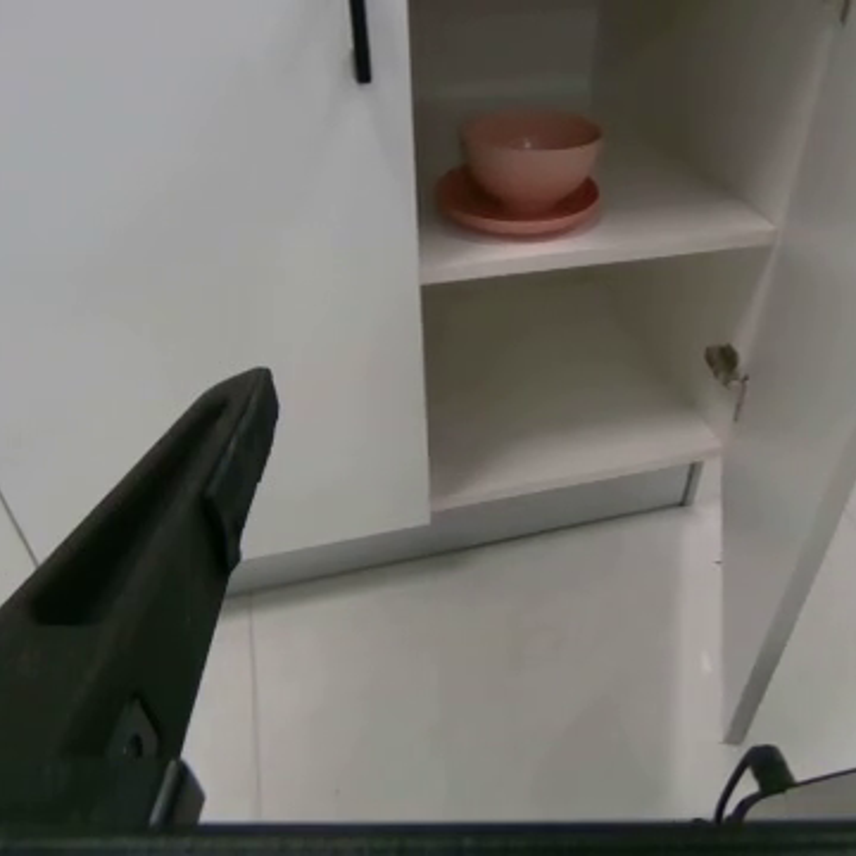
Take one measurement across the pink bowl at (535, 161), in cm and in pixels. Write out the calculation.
Real size ≈ 11.7 cm
Endpoints: (467, 161), (593, 161)
Apparent size = 593 − 467 = 126 px
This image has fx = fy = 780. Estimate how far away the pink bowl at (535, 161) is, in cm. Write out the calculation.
Distance from the camera = focal length × real size / apparent size = 780 × 11.7 / 126 = 72.4 cm
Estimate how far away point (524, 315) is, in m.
1.08
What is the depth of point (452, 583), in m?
0.89
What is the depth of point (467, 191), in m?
0.76
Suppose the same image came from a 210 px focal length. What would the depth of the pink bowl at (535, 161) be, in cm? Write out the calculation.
Distance from the camera = focal length × real size / apparent size = 210 × 11.7 / 126 = 19.5 cm
